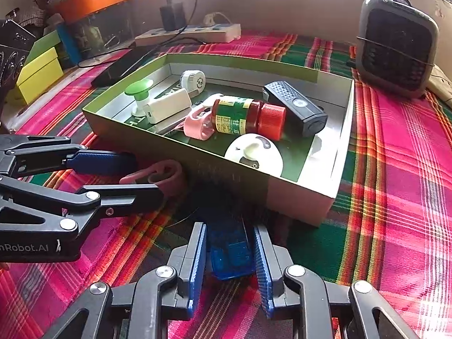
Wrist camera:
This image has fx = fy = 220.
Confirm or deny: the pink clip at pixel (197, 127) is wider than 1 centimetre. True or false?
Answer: True.
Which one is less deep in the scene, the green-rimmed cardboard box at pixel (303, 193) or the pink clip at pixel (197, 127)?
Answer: The green-rimmed cardboard box.
